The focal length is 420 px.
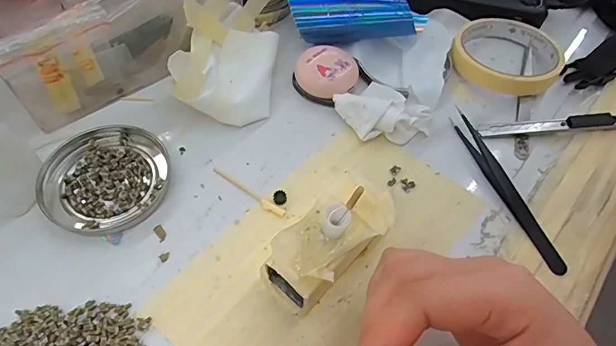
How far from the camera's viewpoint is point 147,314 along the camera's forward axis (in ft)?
0.751

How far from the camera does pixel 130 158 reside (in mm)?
282

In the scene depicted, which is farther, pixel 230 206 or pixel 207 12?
pixel 207 12

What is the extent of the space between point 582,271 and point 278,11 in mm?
305

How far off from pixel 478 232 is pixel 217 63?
213 mm

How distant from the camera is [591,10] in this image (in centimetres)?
41.4

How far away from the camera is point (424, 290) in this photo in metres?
0.164

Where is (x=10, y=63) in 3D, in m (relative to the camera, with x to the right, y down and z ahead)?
(-0.172, -0.063, 0.240)

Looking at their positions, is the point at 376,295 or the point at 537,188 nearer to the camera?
the point at 376,295

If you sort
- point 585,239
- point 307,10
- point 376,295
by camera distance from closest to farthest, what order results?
point 376,295, point 585,239, point 307,10

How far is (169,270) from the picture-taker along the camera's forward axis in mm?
244

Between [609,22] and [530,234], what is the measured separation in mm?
275

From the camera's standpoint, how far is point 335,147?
303mm

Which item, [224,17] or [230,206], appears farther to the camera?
[224,17]

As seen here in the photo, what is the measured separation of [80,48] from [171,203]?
11.5 cm

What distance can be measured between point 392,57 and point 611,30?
0.232 metres

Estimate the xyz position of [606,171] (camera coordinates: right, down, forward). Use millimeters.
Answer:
(213, -1, 297)

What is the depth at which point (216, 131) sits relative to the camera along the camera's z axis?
0.303m

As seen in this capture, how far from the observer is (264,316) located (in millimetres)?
233

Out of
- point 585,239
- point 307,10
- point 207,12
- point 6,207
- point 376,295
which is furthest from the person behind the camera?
point 307,10

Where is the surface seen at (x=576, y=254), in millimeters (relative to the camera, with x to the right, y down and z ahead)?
(172, 52, 266)

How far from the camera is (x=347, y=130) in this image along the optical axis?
12.14 inches

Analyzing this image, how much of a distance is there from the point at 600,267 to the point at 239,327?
228mm
